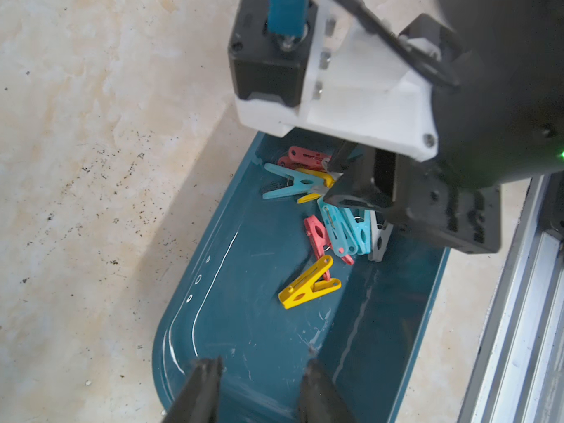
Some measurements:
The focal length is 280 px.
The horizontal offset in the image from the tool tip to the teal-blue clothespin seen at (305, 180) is 51 millimetres to the right.
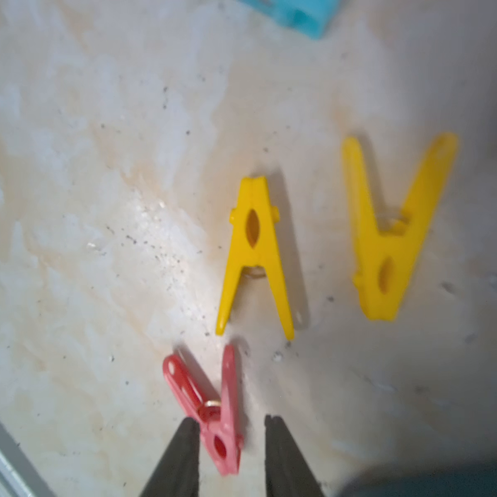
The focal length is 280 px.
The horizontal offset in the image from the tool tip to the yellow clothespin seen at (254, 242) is 6 millimetres to the right.
